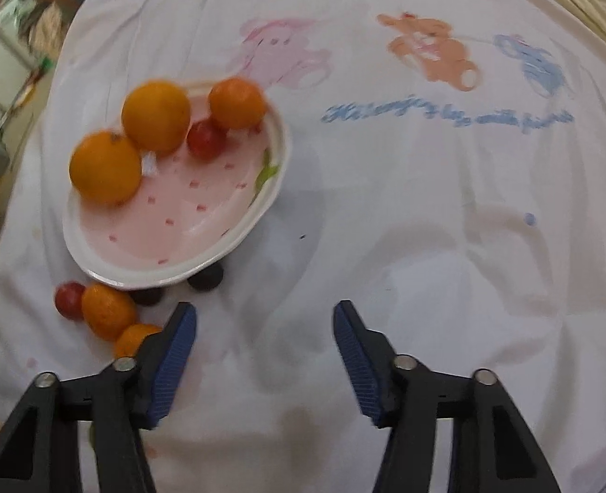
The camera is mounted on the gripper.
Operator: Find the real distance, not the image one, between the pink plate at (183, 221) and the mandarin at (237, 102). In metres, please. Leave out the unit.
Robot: 0.095
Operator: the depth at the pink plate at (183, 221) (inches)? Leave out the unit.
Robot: 7.9
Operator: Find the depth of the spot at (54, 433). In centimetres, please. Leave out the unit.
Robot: 4.1
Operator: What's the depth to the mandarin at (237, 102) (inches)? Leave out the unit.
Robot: 7.2
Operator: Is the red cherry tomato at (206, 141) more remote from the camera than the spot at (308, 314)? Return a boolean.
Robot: True
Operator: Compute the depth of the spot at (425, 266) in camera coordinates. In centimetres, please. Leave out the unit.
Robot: 17.4
